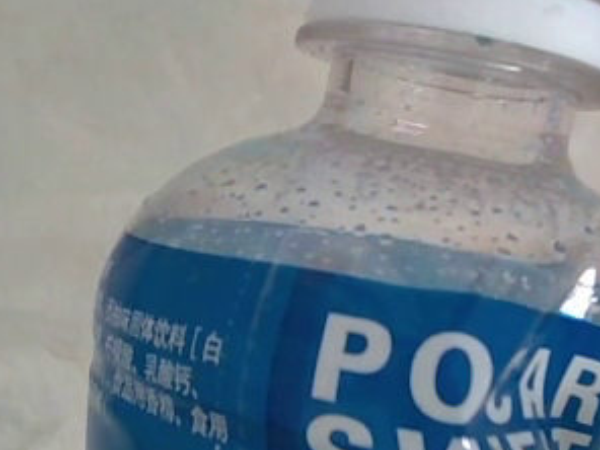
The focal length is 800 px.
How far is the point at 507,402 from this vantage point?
5.4 centimetres

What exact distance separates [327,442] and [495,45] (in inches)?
1.34

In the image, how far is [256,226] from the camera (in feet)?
0.214

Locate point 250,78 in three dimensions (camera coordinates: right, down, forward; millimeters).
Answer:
(-23, -69, 388)

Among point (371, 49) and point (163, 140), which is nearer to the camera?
point (371, 49)

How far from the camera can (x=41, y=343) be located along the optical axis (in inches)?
12.40

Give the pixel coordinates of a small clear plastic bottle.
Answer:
[386,408]

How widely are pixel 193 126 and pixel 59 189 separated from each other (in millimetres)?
66

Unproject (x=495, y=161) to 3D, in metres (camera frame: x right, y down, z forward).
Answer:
(0.017, -0.005, 0.068)

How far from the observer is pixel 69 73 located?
0.368 meters

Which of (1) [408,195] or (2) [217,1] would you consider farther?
(2) [217,1]

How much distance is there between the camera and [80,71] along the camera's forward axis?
37.0 cm

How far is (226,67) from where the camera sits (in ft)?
1.272

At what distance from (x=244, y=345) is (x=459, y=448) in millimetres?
17

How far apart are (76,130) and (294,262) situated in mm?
315

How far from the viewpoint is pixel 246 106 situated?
1.251 ft

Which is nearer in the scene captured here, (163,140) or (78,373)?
(78,373)

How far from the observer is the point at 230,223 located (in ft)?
0.219
